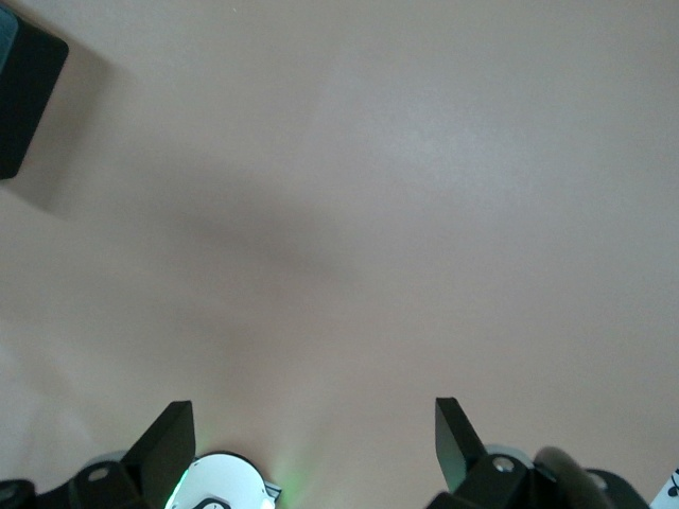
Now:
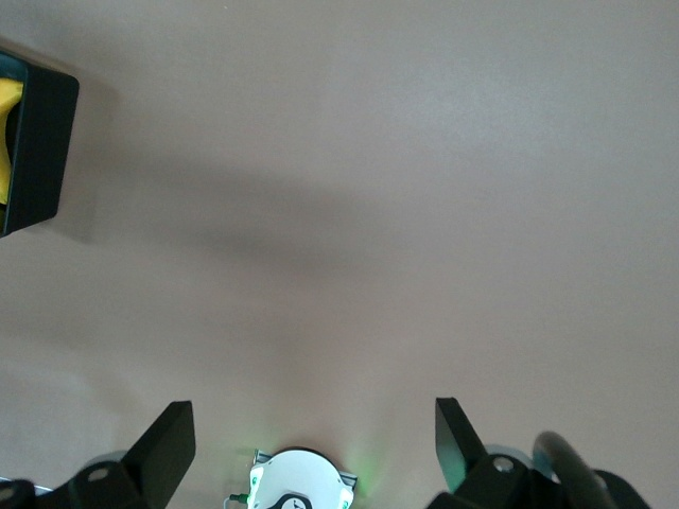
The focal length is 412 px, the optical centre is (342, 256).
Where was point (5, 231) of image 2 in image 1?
out of view
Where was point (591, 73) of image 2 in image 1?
[558, 143]
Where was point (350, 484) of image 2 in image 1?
[273, 495]
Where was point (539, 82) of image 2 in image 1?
[513, 141]
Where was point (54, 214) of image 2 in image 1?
[14, 175]
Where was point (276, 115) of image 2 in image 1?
[265, 122]
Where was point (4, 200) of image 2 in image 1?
out of view
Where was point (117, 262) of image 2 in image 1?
[73, 236]
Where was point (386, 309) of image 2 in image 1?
[339, 327]
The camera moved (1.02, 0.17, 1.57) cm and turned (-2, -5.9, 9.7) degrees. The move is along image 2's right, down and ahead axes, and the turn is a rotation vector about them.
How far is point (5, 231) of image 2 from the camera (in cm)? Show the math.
In image 1: out of view, so can't triangulate
Depth: about 55.3 cm
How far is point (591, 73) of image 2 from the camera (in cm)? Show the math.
In image 1: (558, 143)
Lens distortion: small
With the camera's turn undone = (558, 143) rotated by (2, 5.9, -9.7) degrees = (593, 79)
Shift in y = 79 - 73 = 6 px, too small to triangulate
Depth: about 51.1 cm
